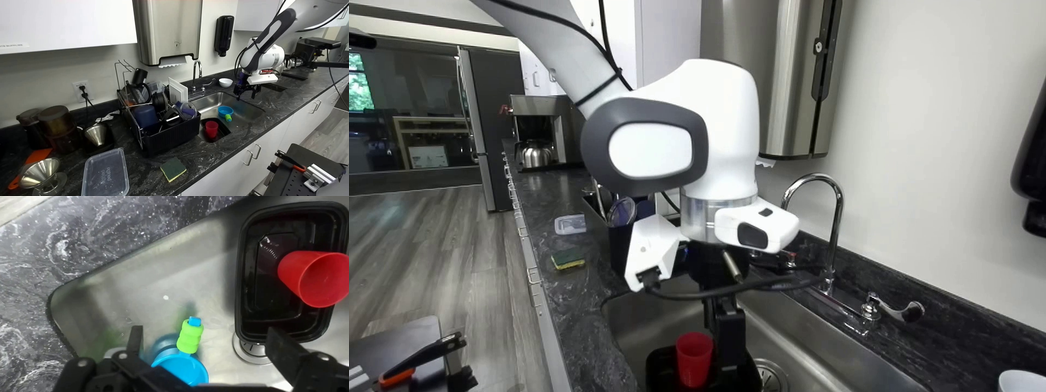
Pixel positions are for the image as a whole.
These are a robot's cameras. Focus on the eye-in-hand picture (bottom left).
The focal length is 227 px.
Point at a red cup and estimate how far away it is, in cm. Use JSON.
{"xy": [316, 278], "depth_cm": 35.5}
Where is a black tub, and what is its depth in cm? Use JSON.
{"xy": [273, 297], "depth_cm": 41.0}
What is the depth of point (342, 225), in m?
0.32
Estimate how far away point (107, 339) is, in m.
0.42
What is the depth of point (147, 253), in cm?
39.2
